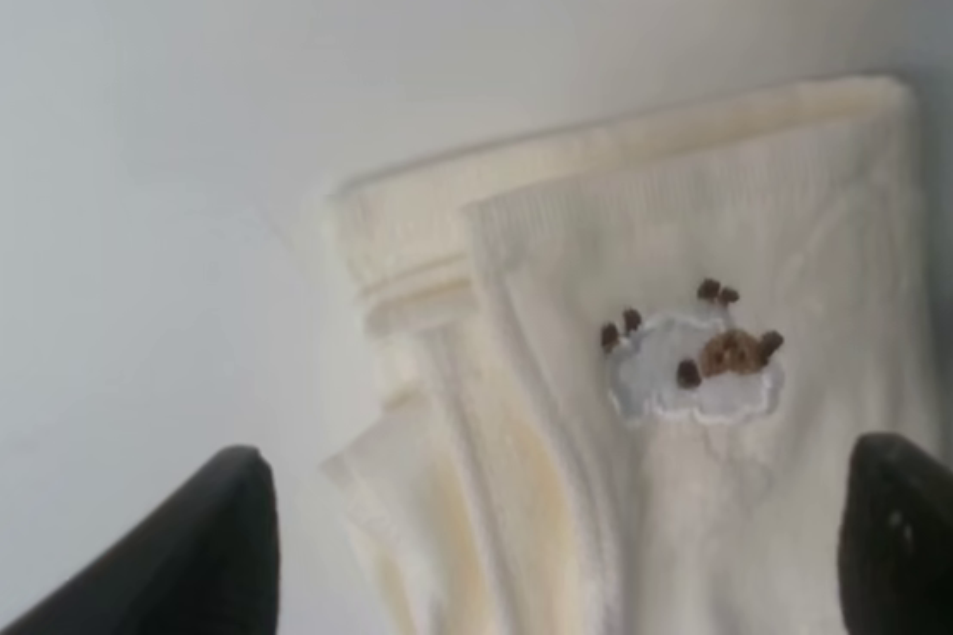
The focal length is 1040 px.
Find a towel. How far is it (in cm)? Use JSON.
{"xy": [649, 320], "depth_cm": 24.0}
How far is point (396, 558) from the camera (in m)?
0.247
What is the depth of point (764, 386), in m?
0.248
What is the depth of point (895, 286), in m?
0.252
